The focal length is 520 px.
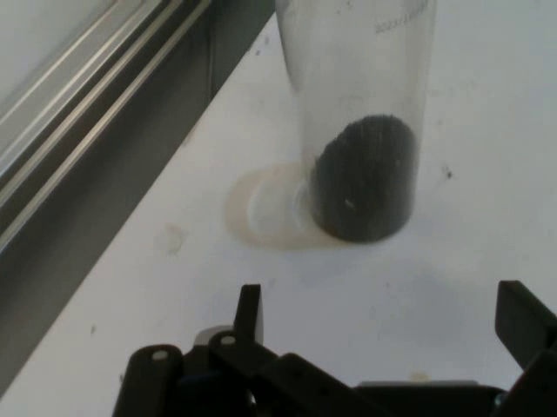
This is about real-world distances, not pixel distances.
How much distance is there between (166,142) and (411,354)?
0.53m

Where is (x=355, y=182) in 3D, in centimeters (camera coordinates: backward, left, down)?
(-26.8, -3.9, -1.4)

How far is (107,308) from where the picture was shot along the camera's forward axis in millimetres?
311

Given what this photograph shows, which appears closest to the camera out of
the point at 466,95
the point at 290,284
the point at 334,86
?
the point at 334,86

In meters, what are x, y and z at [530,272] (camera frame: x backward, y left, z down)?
(-0.280, -0.133, 0.034)

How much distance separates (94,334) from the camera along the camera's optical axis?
0.30 metres

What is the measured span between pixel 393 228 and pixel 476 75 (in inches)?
5.82

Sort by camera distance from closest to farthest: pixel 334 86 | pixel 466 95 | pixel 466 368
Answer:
pixel 334 86 → pixel 466 368 → pixel 466 95

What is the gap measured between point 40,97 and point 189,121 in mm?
312

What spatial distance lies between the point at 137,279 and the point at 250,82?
0.18m

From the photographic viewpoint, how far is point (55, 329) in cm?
31.0

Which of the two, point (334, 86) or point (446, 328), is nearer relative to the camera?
point (334, 86)

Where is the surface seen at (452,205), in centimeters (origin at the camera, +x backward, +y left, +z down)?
(-31.4, -10.3, -0.2)

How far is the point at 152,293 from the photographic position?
0.31 meters

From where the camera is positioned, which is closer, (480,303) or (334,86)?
(334,86)

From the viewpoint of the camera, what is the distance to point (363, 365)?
26.5 centimetres

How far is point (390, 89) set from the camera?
0.22 meters

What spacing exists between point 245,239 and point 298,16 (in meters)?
0.16

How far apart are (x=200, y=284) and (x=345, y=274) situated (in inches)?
3.34

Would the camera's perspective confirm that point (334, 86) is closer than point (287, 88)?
Yes

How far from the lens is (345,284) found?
29.4cm

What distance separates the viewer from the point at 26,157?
1.374ft

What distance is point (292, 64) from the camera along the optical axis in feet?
0.73
